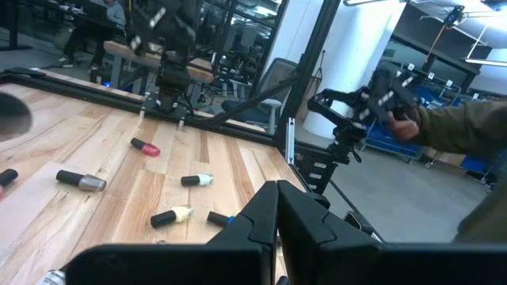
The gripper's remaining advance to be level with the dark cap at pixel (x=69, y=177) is 22.8 cm.
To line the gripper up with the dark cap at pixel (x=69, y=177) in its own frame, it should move 27.8 cm left and 11.3 cm down.
